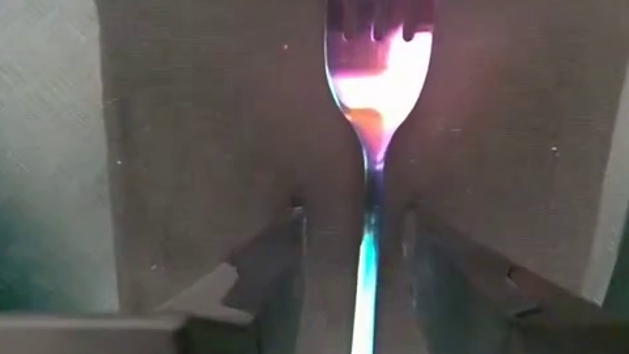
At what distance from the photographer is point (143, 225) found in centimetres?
10.3

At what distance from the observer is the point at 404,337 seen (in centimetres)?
11.3

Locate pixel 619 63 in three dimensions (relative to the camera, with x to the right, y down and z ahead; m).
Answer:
(0.068, -0.025, 0.092)

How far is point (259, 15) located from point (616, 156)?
0.088 m

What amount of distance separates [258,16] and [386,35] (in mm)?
28

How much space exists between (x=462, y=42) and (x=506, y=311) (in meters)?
0.059

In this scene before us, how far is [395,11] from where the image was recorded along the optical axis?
8.8 cm

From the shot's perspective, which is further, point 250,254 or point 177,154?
point 177,154

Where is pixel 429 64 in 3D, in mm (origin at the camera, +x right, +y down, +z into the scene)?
(25, -25, 93)

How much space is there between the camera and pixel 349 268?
0.108 metres

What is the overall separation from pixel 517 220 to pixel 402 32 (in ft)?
0.175

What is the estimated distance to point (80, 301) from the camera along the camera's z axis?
0.367 ft

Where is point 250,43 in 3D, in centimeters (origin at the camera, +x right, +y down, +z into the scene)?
(-1.4, -2.9, 9.1)

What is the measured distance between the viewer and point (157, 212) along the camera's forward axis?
10.2cm

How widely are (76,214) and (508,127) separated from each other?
105 millimetres

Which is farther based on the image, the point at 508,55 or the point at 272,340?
the point at 508,55

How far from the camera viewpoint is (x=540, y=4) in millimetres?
89

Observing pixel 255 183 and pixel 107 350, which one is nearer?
pixel 107 350

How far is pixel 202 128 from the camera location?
0.096 meters

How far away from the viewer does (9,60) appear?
0.095m

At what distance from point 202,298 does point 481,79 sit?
7.4 cm

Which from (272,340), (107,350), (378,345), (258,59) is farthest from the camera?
(378,345)

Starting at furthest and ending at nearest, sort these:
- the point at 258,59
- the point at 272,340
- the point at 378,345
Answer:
the point at 378,345 > the point at 258,59 > the point at 272,340
